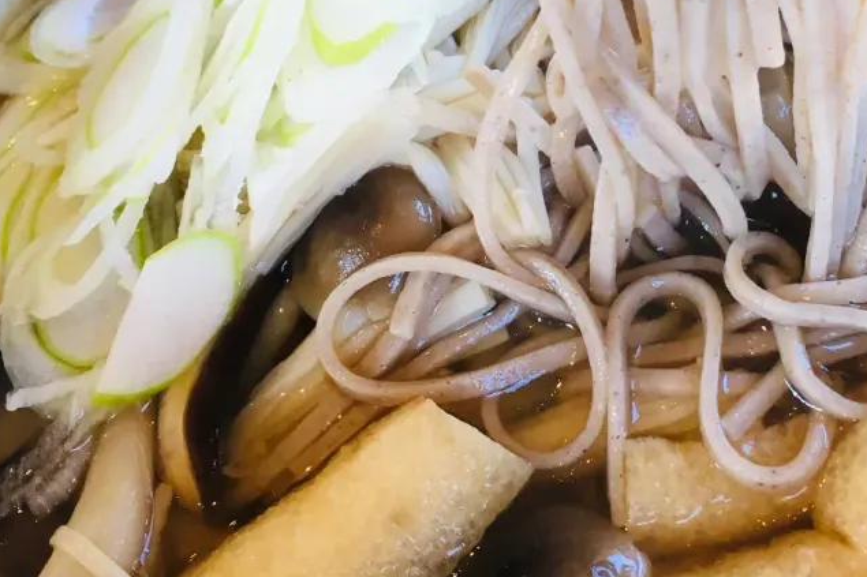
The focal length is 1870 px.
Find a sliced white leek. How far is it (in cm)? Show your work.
Pixel: (172, 315)
Opposite edges: (108, 404), (225, 235)
Apparent span = √((225 - 108)² + (404 - 235)²) = 206 px
Real span ≈ 2.8 cm
Distance from the camera = focal length × real span / apparent span = 1870 × 2.8 / 206 = 25.4 cm
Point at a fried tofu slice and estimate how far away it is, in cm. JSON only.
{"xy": [318, 572], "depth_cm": 23.1}
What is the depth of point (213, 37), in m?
0.275
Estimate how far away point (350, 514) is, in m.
0.232
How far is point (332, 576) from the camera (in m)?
0.231
